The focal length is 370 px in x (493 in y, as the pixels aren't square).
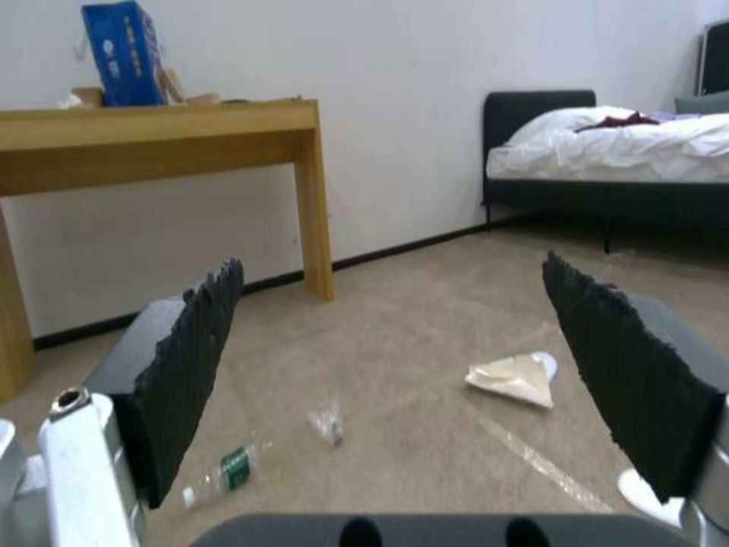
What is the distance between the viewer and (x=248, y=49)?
204.9 cm

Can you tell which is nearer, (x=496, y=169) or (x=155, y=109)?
(x=155, y=109)

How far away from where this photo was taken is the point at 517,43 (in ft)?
9.969

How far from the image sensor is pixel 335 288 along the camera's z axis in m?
2.149

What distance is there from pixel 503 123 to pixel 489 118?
5.77 inches

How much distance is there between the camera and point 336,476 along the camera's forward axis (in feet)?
2.937

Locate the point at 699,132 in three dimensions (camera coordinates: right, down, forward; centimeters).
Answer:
(166.3, -52.5, 185.0)

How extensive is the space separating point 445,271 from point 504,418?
1235mm

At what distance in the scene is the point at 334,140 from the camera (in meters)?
2.345

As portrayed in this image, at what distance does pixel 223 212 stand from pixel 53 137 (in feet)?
2.681

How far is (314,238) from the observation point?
6.634ft

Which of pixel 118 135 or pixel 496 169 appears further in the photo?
pixel 496 169

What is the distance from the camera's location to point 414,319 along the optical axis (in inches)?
65.57

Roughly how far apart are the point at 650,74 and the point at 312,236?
420.9 centimetres

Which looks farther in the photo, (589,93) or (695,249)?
(589,93)

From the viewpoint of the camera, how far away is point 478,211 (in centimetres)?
300.2

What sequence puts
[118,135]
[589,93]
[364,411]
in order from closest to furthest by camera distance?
[364,411] < [118,135] < [589,93]

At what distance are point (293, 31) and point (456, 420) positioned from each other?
6.225ft

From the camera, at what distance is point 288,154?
6.972 ft

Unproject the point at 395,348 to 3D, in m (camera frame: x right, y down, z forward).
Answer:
(0.112, 0.220, 1.440)

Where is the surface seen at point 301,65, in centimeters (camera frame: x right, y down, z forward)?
(-38.8, -92.3, 219.7)

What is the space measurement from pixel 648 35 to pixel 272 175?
13.828 feet

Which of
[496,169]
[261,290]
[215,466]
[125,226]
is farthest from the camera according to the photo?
[496,169]
